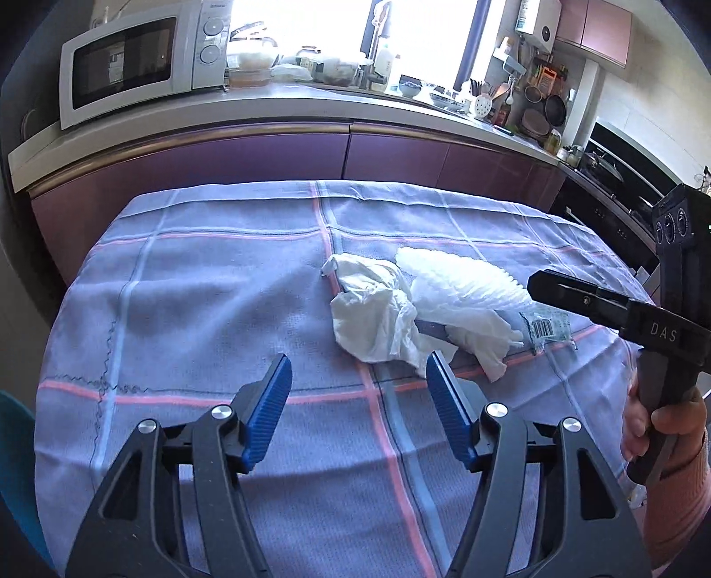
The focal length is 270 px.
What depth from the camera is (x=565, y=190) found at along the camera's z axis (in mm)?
1179

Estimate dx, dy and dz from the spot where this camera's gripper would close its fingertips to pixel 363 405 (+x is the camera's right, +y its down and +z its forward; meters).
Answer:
(0.003, 0.031, 0.013)

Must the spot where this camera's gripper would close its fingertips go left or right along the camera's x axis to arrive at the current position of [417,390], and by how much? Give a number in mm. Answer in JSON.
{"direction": "right", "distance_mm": 36}

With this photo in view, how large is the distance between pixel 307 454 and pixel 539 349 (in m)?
0.206

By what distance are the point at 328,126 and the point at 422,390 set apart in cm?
53.2

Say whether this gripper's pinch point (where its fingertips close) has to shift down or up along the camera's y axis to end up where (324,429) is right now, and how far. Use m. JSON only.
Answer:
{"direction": "down", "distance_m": 0.039}

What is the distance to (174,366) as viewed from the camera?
129 mm

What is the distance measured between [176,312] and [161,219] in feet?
0.417

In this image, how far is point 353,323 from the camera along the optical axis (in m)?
0.164

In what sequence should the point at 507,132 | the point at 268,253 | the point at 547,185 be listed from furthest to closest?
the point at 547,185 > the point at 507,132 > the point at 268,253

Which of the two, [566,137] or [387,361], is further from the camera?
[566,137]

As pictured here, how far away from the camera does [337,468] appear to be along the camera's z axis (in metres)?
0.114

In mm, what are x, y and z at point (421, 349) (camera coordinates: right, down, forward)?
(41, 40, 171)

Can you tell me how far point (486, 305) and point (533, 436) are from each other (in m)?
0.119

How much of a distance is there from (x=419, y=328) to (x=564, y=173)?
64.15 inches

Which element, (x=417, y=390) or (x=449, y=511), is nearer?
(x=449, y=511)

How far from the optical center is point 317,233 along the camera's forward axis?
24.2 centimetres

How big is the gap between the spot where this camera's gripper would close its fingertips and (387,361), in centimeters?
4.2

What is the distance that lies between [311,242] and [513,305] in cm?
17.3

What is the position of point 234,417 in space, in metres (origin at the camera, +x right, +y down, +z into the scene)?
(-0.038, 0.040, 0.071)

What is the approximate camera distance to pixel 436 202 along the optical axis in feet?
1.106

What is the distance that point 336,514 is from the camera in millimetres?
97

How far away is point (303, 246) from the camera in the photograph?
0.225 meters

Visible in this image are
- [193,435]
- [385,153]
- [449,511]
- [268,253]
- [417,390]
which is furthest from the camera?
[385,153]

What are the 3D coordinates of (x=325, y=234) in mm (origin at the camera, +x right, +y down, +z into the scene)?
(-29, -48, 242)

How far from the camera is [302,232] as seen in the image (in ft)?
0.789

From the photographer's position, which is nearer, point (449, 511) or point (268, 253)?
point (449, 511)
